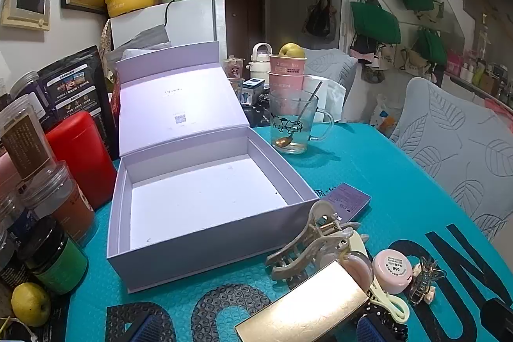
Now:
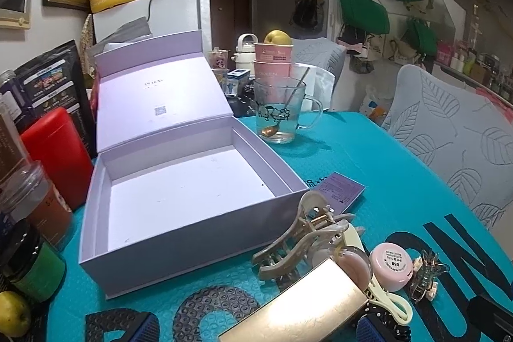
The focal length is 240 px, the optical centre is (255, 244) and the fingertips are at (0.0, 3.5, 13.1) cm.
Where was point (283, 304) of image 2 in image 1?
[291, 301]
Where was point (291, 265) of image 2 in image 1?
[301, 267]
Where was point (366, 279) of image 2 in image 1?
[368, 281]
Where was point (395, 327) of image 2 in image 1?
[393, 325]
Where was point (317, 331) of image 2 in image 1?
[322, 324]
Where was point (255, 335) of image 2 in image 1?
[267, 326]
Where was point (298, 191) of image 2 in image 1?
[309, 200]
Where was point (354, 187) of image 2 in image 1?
[361, 197]
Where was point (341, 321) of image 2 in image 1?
[344, 316]
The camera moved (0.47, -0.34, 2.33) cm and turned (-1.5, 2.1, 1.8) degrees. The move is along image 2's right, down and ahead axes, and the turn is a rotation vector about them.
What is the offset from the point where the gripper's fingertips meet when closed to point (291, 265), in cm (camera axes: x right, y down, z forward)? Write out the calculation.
In image 1: (301, 267)
Lens distortion: small
Corrected for the turn = (301, 267) rotated by (1.5, -2.1, -1.8) degrees = (292, 259)
Disparity in y = 259 - 265 = -6 px, too small to triangulate
Depth by eye ≈ 20.6 cm
Right of the camera = (x - centre x) · depth / focal length = (291 - 255) · 20.6 / 240 = 3.1 cm
Down from the camera = (y - centre y) · depth / focal length = (265 - 244) · 20.6 / 240 = 1.8 cm
Offset = (right, down, depth) - fingertips = (3.1, 1.8, 20.6) - (0.0, 3.5, 13.1) = (3.1, -1.7, 7.5) cm
Is that point where the fingertips would close? no
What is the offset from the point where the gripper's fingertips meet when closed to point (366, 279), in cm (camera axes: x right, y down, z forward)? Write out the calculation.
In image 1: (368, 281)
Lens distortion: too large to triangulate
Depth by eye ≈ 17.8 cm
Right of the camera ≈ 9.0 cm
Down from the camera ≈ 2.8 cm
Offset = (right, down, depth) - fingertips = (9.0, 2.8, 17.8) - (0.0, 3.5, 13.1) = (9.0, -0.7, 4.7) cm
Is that point where the fingertips would close? no
